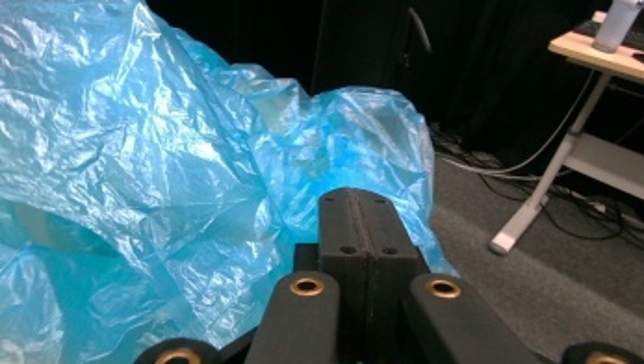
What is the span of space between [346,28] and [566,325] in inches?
47.70

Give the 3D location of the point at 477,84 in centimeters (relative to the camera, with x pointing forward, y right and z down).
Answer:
(195.5, 74.7, -46.6)

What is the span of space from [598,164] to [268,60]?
4.232ft

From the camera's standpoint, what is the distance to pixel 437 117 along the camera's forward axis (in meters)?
2.13

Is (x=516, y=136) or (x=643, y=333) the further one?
(x=516, y=136)

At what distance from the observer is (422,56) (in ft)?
5.09

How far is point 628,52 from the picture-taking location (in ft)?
3.62

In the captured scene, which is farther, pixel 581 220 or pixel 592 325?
pixel 581 220

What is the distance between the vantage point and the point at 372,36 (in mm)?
1416

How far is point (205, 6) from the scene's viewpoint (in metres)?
1.37

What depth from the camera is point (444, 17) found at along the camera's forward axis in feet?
5.35

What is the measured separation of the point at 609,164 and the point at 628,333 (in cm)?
59.6

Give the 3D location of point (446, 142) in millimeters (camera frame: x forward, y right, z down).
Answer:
(2093, 640, -204)

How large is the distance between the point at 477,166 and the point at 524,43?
0.57 metres

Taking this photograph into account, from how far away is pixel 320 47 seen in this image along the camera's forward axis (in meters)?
1.42

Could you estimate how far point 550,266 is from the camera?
145.6 centimetres
